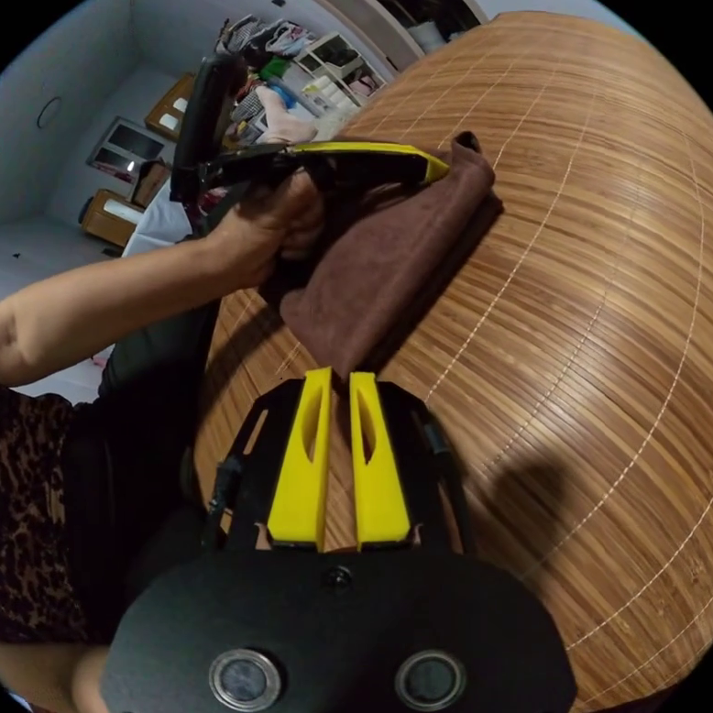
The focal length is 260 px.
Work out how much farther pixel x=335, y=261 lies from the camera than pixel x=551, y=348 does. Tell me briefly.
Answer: Around 11 cm, I think.
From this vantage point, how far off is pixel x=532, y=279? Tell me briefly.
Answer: 15 cm.
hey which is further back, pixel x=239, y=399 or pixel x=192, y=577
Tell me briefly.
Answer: My answer is pixel x=239, y=399.
